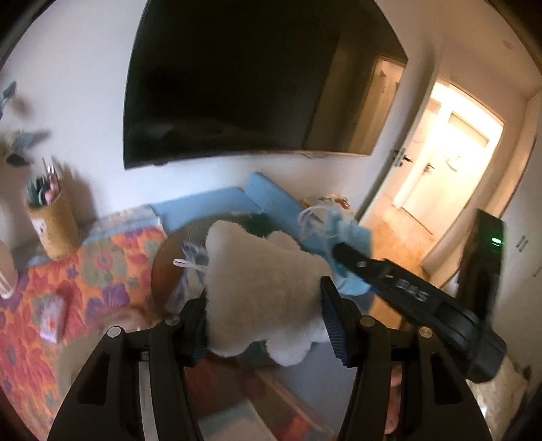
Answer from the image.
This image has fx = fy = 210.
Question: distance camera point (271, 320)
Report lengths in millimeters. Just the number.
Answer: 89

Question: Guess how far point (271, 97) is from the lens. Report lengths in millimeters. Just the number.
Answer: 345

Question: Which is further off, point (89, 213) or point (340, 174)?
Answer: point (340, 174)

Question: How far does point (106, 130) lie from the point of view of this shot (millimeters)? Just the number.
Answer: 261

Question: Estimate depth: point (233, 111). Report lengths in millimeters. Just the number.
Answer: 321

Question: Could you check if point (398, 138) is closer to the camera than 900 millimeters?
Answer: no

